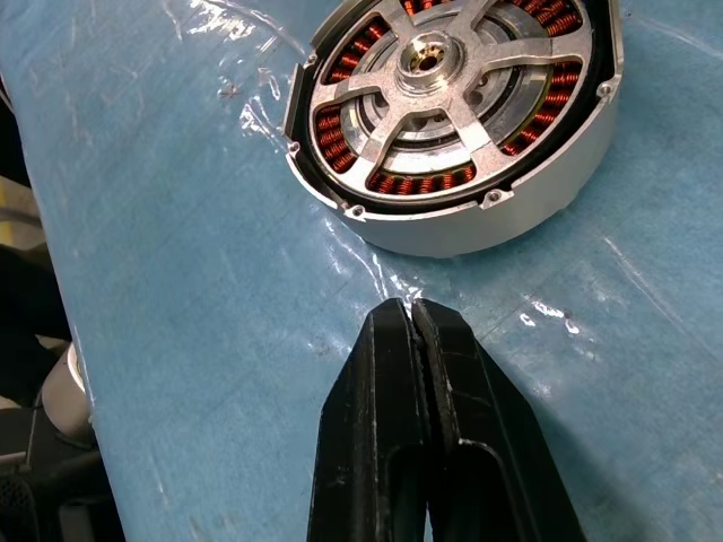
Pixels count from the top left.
The surface at (x=80, y=505) or the spoked rotor at (x=435, y=93), farther from camera? Answer in a sentence.
Answer: Out of the surface at (x=80, y=505) and the spoked rotor at (x=435, y=93), the one further from the camera is the surface at (x=80, y=505).
Is the surface at (x=118, y=379) nearer to the camera than the surface at (x=454, y=201), or the other way round? Answer in a sentence.
Answer: Between the surface at (x=454, y=201) and the surface at (x=118, y=379), the lens is nearest to the surface at (x=454, y=201).
What's the distance to the surface at (x=583, y=293) from the camera position (mm)? Roughly is fine. Answer in a sentence.
Answer: The surface at (x=583, y=293) sits 113 mm from the camera.
I'd like the distance from the camera to the surface at (x=489, y=71). Measure in mm. Roughly is fine. Answer in a sentence.
Answer: The distance from the camera to the surface at (x=489, y=71) is 113 mm.
